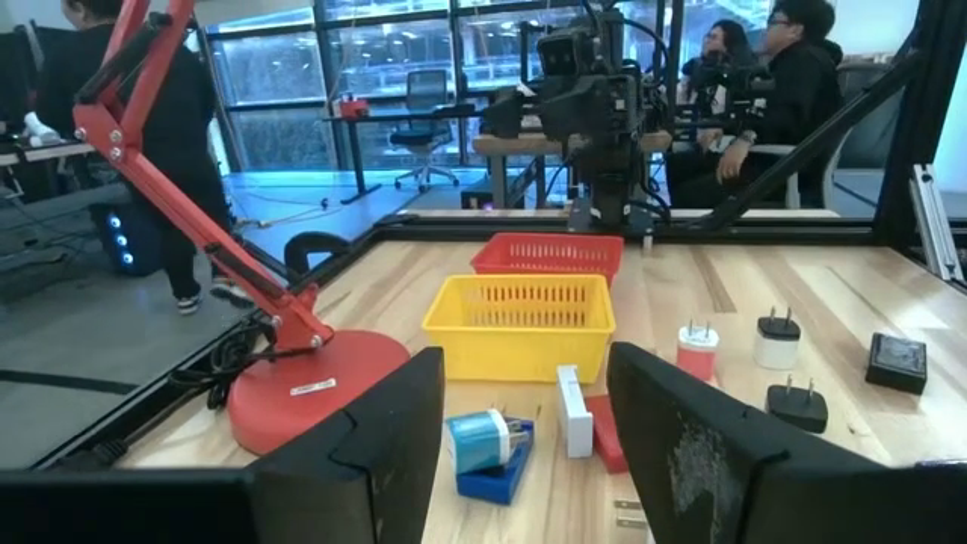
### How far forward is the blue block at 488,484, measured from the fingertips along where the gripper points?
Approximately 13.6cm.

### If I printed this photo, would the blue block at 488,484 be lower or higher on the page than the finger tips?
The blue block at 488,484 is lower in the photo.

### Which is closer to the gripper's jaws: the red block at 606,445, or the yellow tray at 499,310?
Closer one's the red block.

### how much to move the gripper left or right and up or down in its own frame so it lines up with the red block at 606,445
In the end effector's frame, pointing the fingers straight at the red block at 606,445 calls for a shift of 6.7cm right and 15.4cm down.

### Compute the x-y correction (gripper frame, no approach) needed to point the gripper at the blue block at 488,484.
That's 0.9cm left and 16.2cm down.

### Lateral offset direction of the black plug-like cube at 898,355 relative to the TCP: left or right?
That's right.

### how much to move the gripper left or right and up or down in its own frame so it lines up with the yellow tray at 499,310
Aligning the claw with the yellow tray at 499,310 in the end effector's frame takes 0.1cm right and 14.4cm down.

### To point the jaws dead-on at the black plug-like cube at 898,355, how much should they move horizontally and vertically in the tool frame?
It's 31.3cm right and 13.3cm down in the gripper's frame.

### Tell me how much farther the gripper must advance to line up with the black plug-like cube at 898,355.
Still 24.2cm.

